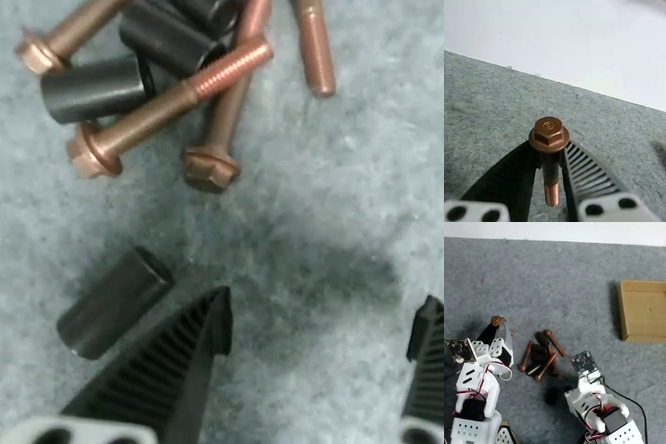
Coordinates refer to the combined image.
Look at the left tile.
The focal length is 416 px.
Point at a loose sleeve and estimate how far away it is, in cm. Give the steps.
Pixel: (108, 304)
Edges: (95, 285), (134, 325)
Apparent span = √((134 − 95)² + (325 − 285)²) = 56 px
Physical span ≈ 1.7 cm
Distance = focal length × physical span / apparent span = 416 × 1.7 / 56 = 12.6 cm
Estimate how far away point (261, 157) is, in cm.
14.2
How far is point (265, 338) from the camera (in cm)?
13.2
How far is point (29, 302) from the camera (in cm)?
13.9
